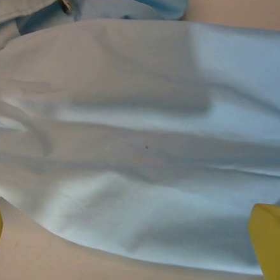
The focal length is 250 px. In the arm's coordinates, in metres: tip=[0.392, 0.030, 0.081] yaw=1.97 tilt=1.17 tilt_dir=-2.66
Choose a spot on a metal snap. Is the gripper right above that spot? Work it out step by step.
Metal snap: at (65, 4)
Where the gripper would land: (142, 253)
Error right in the image ≈ -0.070 m
Error up in the image ≈ 0.246 m
Image right, in the arm's axes = (cos(yaw), sin(yaw)) = (cos(1.97), sin(1.97)) = (-0.389, 0.921)
Image up, in the arm's axes = (-sin(yaw), cos(yaw)) = (-0.921, -0.389)
Move = error right × image right + error up × image up = -0.070 × (-0.389, 0.921) + 0.246 × (-0.921, -0.389) = (-0.199, -0.160) m
Target = tip + move = (0.392, 0.030) + (-0.199, -0.160) = (0.193, -0.130) m
Length of the move = √((-0.199)² + (-0.160)²) = 0.255 m
Lined up (within 0.02 m)? 0.255 ≥ 0.02, so no
